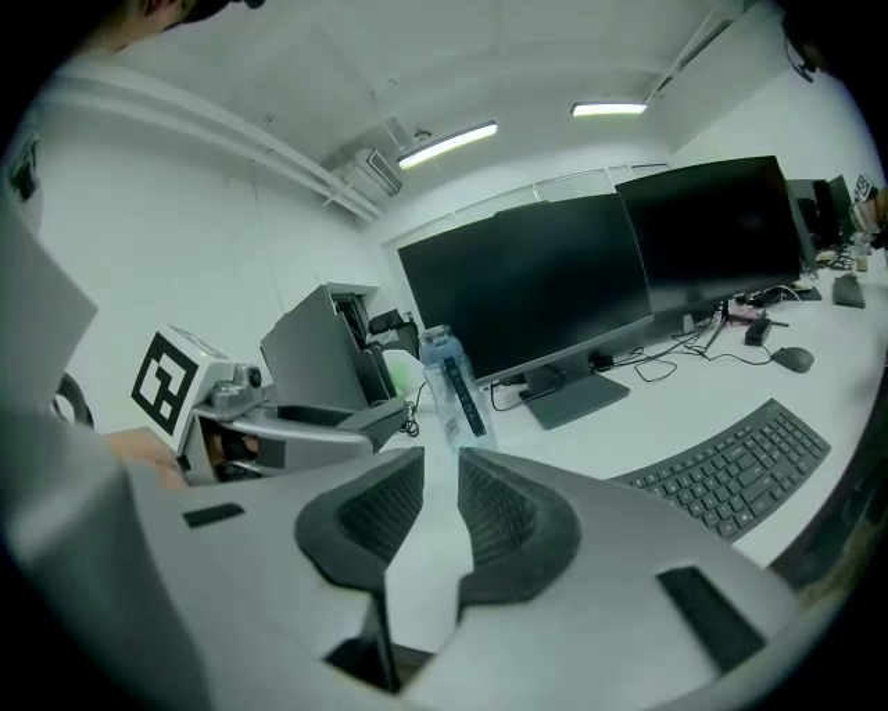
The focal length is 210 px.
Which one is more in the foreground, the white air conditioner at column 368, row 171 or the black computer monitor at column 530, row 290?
The black computer monitor

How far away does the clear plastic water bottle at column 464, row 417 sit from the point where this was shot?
31.7 cm

